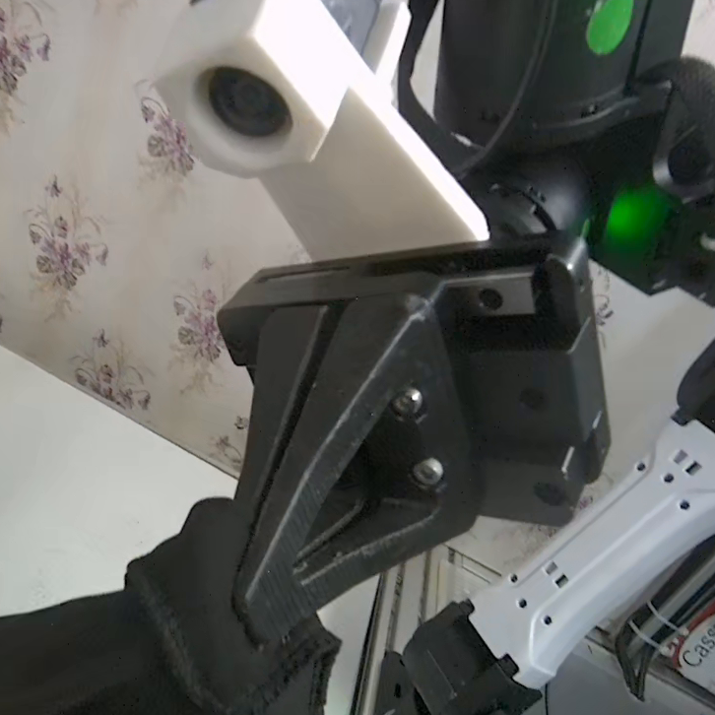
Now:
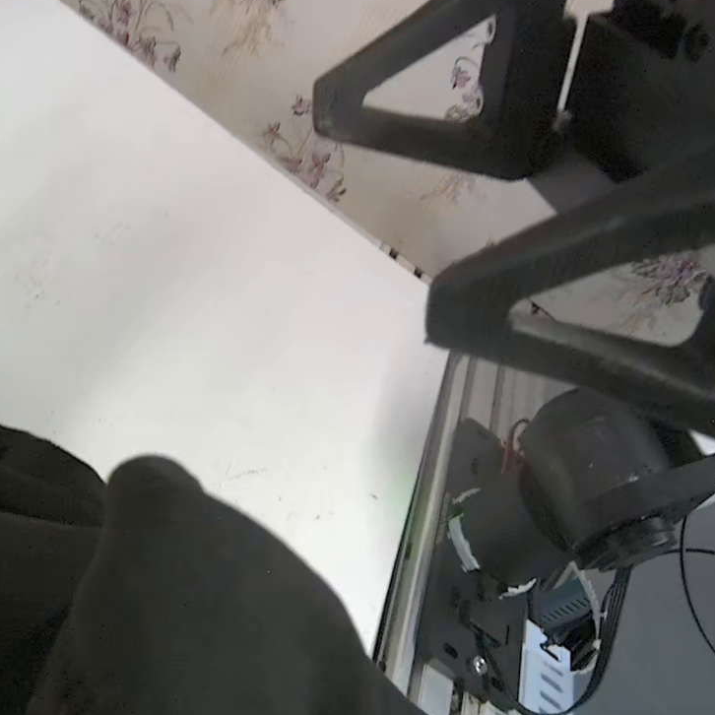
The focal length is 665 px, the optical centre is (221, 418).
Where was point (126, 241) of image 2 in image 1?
[108, 546]
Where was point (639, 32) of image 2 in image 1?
moved
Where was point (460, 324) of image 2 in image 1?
moved
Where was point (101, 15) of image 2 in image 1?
[92, 379]
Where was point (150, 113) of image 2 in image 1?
[126, 448]
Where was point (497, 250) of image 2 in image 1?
moved
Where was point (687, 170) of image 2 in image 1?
moved
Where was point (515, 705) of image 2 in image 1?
out of view
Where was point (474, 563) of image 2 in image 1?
out of view
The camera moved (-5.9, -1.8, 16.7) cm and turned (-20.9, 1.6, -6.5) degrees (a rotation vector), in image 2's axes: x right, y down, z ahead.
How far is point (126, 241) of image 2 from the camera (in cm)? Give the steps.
Match in image 1: (108, 546)
Lens distortion: small, but non-square pixels can throw off triangulation
Estimated depth ≈ 46.3 cm
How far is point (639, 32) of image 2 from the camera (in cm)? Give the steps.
Match in image 1: it moved, so can't triangulate
Estimated depth ≈ 18.1 cm
